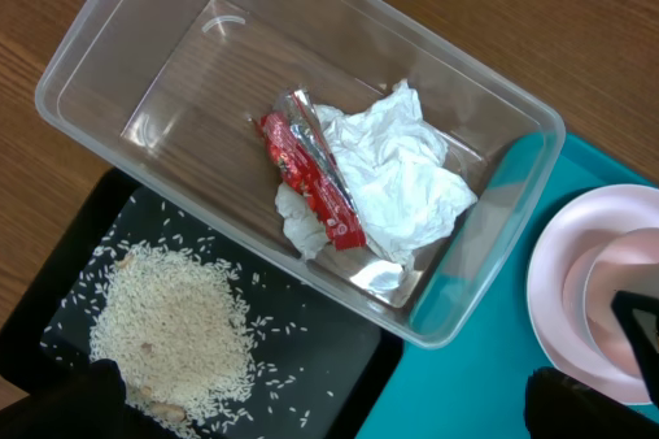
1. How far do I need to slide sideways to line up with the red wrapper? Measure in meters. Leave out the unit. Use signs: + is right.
-0.017
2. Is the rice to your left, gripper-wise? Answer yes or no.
yes
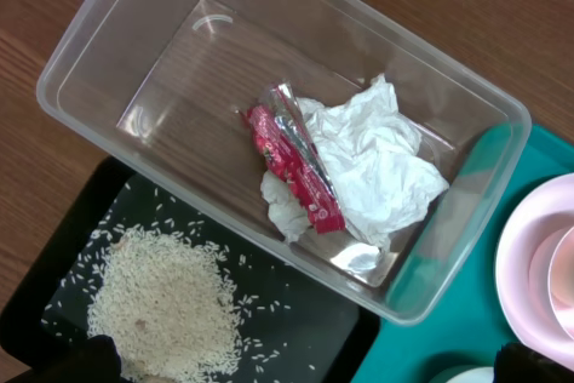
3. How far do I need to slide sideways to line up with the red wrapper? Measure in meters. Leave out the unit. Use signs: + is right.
-0.010
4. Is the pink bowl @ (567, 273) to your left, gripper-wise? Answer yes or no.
no
